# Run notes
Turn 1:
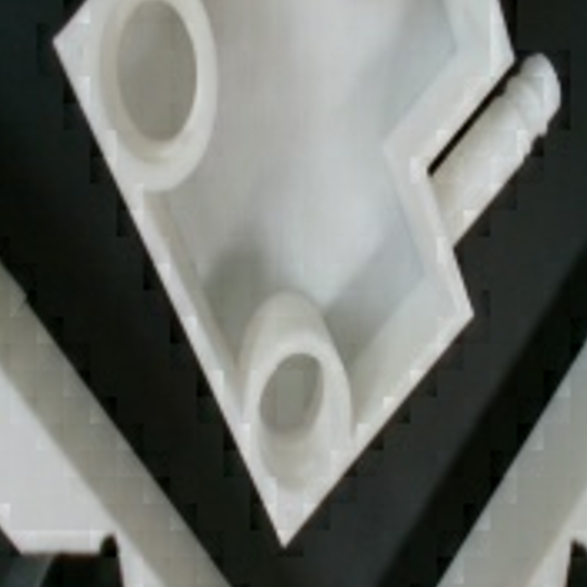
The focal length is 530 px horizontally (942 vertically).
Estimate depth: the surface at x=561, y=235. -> Approximately 19.6 cm.
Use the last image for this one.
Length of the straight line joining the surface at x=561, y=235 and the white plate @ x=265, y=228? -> Approximately 11.2 cm.
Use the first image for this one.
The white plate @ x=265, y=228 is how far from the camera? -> Approximately 17.5 cm.
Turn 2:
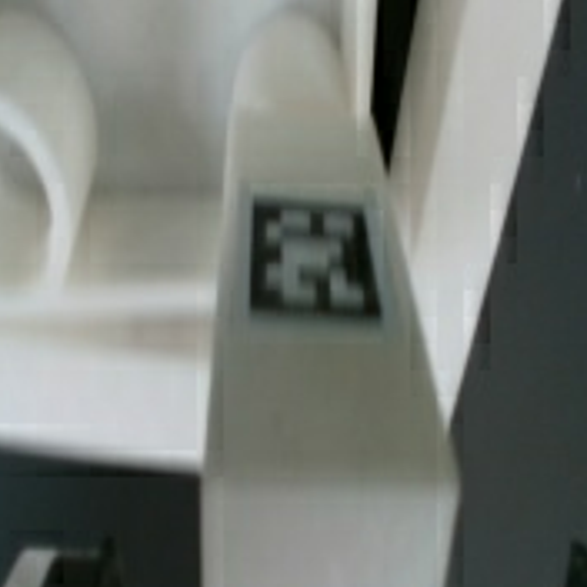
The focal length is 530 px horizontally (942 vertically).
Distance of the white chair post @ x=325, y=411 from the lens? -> Approximately 6.7 cm.
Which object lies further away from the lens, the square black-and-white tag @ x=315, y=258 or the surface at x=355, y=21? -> The surface at x=355, y=21.
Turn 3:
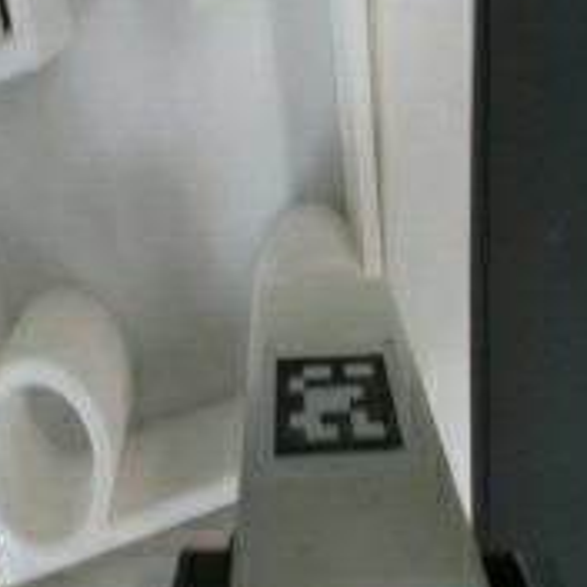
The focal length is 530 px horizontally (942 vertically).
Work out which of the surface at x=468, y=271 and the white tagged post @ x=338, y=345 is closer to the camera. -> The white tagged post @ x=338, y=345.
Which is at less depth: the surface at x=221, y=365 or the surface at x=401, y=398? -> The surface at x=401, y=398.
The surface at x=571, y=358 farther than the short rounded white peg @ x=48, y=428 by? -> Approximately 2.3 cm.
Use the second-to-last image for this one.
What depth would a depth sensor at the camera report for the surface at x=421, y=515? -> Approximately 6.4 cm.
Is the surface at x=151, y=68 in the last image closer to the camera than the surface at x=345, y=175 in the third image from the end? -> Yep.
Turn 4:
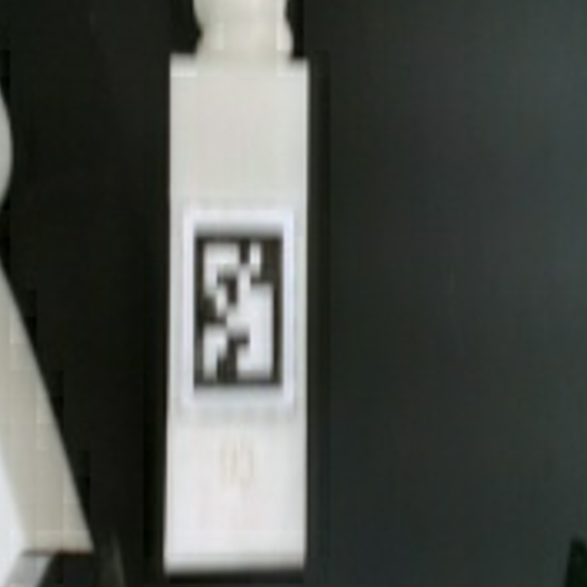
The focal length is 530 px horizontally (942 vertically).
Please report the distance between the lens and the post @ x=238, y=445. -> Approximately 11.6 cm.
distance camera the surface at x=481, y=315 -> Approximately 14.9 cm.
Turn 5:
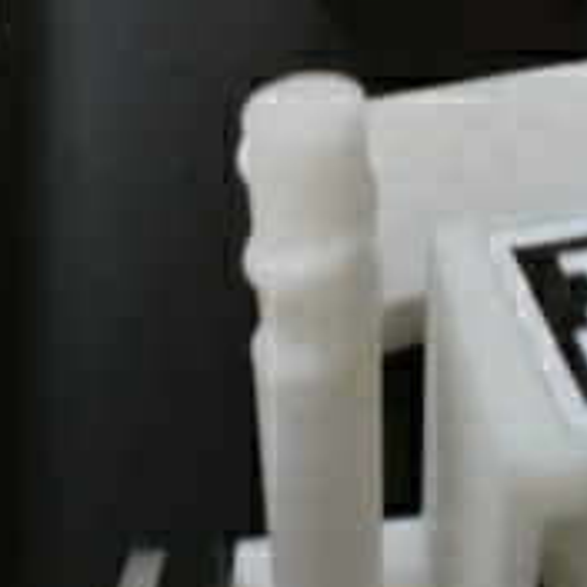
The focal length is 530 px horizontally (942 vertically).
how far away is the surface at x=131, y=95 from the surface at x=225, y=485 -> Approximately 6.9 cm.
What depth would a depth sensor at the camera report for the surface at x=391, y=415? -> Approximately 14.8 cm.
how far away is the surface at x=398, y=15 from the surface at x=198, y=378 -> Approximately 9.3 cm.
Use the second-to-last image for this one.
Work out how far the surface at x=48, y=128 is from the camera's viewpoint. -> Approximately 14.8 cm.
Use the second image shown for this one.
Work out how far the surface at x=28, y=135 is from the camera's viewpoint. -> Approximately 11.5 cm.
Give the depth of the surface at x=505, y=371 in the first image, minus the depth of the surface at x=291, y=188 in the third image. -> 5.4 cm.
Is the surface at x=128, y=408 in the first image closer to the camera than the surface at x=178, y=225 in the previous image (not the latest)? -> Nope.
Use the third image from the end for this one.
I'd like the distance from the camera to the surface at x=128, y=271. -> Approximately 14.7 cm.
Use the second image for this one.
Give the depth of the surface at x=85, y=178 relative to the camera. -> Approximately 13.3 cm.
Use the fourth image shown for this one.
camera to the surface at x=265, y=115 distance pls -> Approximately 11.8 cm.
